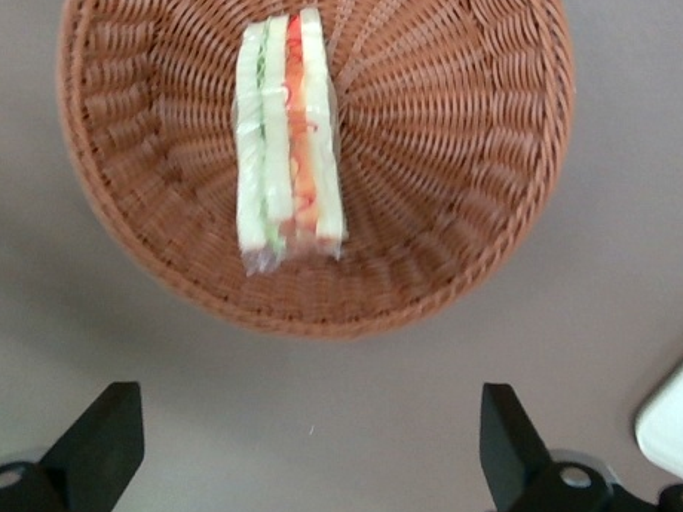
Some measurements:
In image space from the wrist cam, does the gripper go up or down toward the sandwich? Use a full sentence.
In the wrist camera image, pointing straight at the sandwich requires the gripper to move up.
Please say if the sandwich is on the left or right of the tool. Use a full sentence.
To grasp the sandwich, the jaws have to slide left.
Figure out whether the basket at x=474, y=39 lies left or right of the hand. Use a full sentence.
With the gripper as reference, the basket sits to the right.
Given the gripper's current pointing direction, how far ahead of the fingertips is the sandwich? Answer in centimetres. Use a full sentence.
The remaining forward travel before the fingers are even with the sandwich is 13.9cm.
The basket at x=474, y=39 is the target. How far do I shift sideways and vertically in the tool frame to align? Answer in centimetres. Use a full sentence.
To center the basket at x=474, y=39 on the tool axis, the gripper moves 8.4cm right and 12.2cm up.
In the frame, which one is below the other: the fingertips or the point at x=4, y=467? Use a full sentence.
In the frame, the point at x=4, y=467 is below the fingertips.
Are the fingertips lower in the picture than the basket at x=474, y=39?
Yes.
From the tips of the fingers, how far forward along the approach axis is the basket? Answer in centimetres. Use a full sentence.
The approach depth from the fingertips to the basket is about 21.2cm.
